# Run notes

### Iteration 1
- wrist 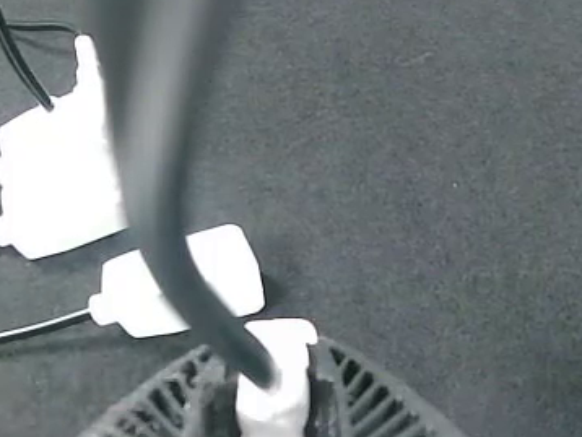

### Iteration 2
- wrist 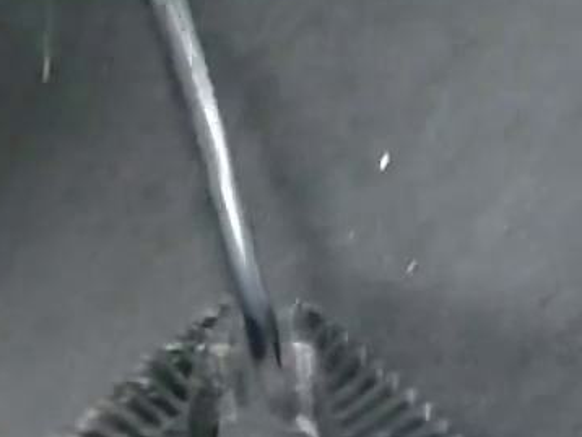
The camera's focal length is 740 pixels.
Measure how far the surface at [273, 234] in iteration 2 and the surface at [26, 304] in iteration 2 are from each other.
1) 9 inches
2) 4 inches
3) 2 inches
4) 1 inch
3
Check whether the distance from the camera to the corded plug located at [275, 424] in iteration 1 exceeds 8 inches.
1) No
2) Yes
1
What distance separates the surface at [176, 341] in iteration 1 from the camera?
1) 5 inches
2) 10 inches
2
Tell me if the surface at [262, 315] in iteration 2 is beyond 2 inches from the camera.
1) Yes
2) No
1
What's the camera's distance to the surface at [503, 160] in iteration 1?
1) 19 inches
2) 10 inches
2
